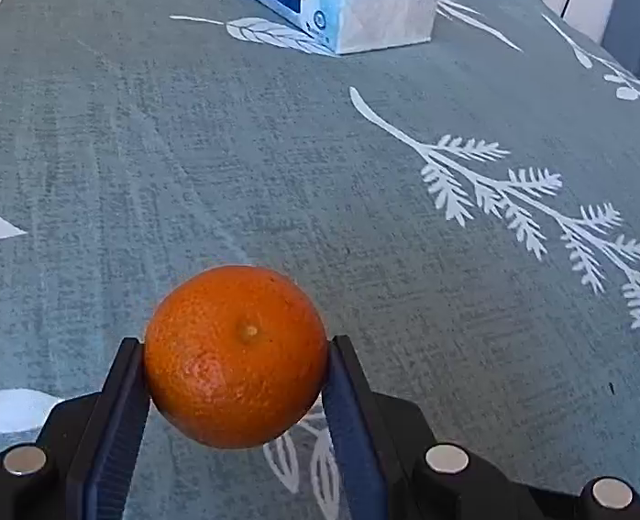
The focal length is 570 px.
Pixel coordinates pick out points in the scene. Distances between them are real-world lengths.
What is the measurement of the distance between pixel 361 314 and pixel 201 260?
6.2 centimetres

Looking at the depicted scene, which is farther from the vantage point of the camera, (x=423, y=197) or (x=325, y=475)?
(x=423, y=197)

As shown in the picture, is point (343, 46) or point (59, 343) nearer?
point (59, 343)

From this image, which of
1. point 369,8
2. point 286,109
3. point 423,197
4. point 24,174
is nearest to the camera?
point 24,174

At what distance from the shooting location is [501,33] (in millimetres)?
432

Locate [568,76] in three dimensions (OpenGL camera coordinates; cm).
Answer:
(20.1, 13.9, -40.2)

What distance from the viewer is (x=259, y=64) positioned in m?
0.305

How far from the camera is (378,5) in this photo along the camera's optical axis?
328 millimetres

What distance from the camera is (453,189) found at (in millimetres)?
267

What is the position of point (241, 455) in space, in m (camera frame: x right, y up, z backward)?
(-0.022, -0.058, -0.159)

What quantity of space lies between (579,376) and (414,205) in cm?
10.5

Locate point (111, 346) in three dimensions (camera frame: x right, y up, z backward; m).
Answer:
(-0.066, -0.029, -0.172)

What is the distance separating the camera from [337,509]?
0.153 metres

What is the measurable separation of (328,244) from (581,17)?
1.529 m

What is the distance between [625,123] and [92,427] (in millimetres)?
407

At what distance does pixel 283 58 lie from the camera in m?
0.318

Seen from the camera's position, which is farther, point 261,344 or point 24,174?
point 24,174

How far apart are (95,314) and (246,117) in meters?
0.135

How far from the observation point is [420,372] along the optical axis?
0.194 meters

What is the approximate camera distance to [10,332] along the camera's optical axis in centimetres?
16.5

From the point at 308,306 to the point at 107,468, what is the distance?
54 mm

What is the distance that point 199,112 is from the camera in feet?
0.874

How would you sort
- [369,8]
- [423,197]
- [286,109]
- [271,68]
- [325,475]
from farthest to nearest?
[369,8]
[271,68]
[286,109]
[423,197]
[325,475]
